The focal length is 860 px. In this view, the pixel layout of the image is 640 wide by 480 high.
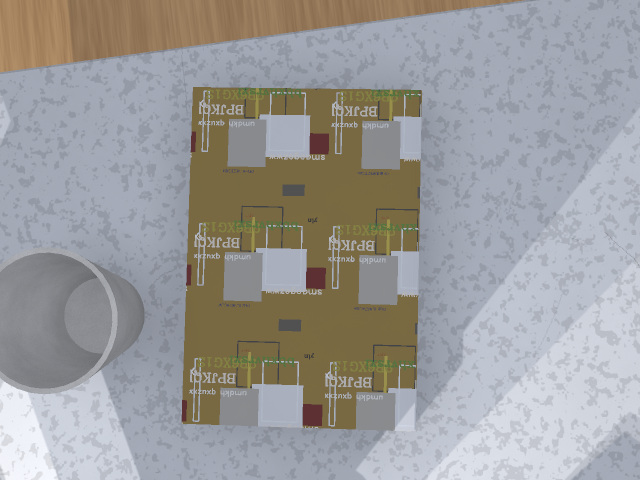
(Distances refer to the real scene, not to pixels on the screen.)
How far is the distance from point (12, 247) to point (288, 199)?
19.4cm

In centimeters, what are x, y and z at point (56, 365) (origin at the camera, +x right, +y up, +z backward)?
(-16.0, -7.6, -52.5)

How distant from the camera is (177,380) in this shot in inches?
22.66

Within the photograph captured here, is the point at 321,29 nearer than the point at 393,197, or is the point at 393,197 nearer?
the point at 393,197

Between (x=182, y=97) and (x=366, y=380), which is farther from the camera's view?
(x=182, y=97)

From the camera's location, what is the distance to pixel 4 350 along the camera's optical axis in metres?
0.49

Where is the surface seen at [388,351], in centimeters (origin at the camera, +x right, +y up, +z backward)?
(4.3, -7.0, -54.4)

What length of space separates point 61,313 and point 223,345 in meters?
0.12

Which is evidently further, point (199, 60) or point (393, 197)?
point (199, 60)

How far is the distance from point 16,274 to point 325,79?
236 millimetres

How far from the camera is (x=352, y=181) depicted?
0.55 m

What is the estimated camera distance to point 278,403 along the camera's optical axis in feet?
1.79

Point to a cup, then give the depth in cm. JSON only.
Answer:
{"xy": [62, 319], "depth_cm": 57.5}

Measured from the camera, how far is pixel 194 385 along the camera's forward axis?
549 millimetres

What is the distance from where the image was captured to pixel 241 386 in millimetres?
547

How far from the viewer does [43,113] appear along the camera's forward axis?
59.2cm

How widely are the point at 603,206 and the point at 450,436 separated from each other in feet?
0.59

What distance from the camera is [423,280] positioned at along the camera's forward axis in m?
0.57
